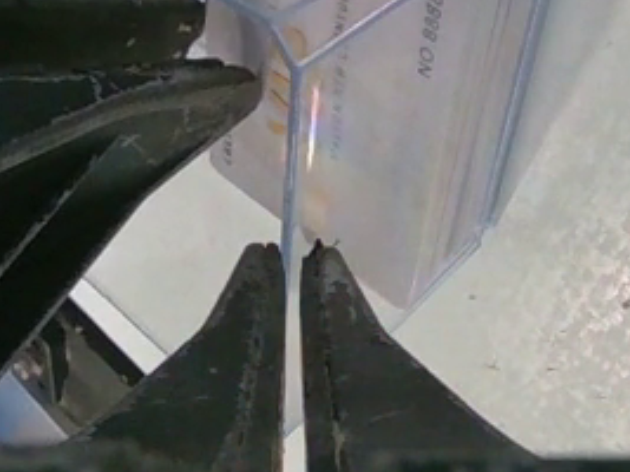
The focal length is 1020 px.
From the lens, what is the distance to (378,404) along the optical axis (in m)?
0.088

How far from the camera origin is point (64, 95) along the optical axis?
14.4 centimetres

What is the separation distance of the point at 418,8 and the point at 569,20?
0.101 feet

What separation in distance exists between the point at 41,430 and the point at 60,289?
14.90 inches

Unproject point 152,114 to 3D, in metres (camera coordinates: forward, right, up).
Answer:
(0.160, -0.026, 0.019)

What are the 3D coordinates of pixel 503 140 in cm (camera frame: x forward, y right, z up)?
(18.4, 3.4, 1.8)

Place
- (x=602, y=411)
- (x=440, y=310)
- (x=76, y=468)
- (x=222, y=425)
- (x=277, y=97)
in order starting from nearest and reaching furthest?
(x=76, y=468)
(x=222, y=425)
(x=277, y=97)
(x=602, y=411)
(x=440, y=310)

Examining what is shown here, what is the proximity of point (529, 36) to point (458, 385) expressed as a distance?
4.28 inches

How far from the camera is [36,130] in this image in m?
0.136

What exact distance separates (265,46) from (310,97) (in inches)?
0.47

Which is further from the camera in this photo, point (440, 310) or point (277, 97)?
point (440, 310)

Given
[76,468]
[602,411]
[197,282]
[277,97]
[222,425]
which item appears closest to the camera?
[76,468]

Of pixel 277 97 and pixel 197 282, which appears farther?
pixel 197 282

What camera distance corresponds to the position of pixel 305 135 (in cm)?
18.0

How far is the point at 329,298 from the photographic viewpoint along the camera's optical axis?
0.118 meters

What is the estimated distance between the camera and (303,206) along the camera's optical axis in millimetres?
194

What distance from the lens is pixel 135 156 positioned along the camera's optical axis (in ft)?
0.547

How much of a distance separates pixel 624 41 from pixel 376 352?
0.082 m

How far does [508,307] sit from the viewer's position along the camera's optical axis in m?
0.219

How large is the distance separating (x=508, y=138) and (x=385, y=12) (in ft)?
0.150

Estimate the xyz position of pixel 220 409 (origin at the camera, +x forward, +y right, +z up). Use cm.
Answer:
(8.6, -0.8, -1.4)

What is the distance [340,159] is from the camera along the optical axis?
179 mm

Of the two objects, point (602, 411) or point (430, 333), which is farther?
point (430, 333)
